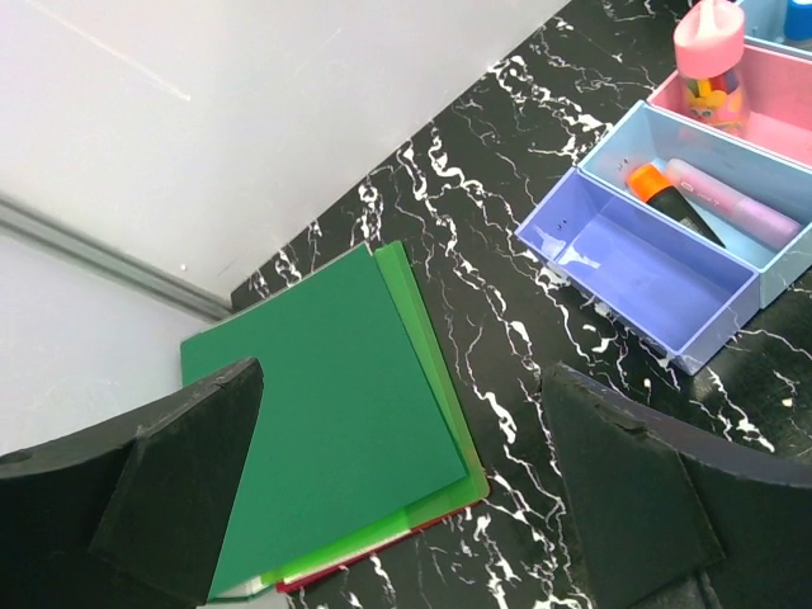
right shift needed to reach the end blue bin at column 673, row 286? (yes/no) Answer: yes
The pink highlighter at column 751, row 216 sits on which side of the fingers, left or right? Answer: right
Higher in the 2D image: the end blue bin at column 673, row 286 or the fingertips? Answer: the end blue bin at column 673, row 286
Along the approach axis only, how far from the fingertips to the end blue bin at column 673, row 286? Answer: 198mm
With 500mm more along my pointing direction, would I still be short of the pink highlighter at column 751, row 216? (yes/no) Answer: no
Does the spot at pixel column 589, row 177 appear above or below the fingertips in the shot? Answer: above
